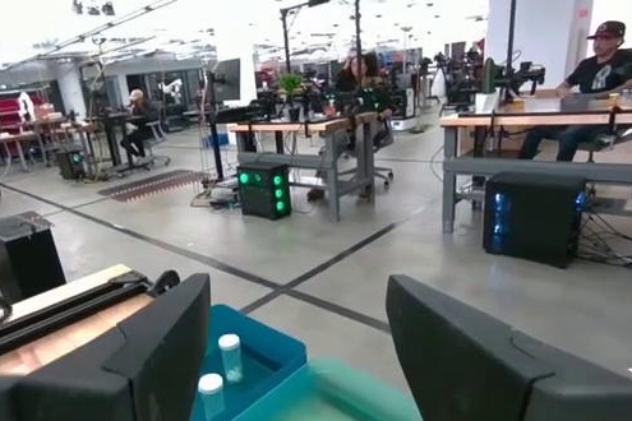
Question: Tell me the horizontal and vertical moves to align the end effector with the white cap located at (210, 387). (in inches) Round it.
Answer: left: 3 / down: 11

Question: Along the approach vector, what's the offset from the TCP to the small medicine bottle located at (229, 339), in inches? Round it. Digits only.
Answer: 14

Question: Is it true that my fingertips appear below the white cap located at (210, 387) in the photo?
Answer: no

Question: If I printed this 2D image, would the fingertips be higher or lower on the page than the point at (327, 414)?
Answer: higher

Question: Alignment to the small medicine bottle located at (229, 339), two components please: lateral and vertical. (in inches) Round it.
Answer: left: 2 / down: 11

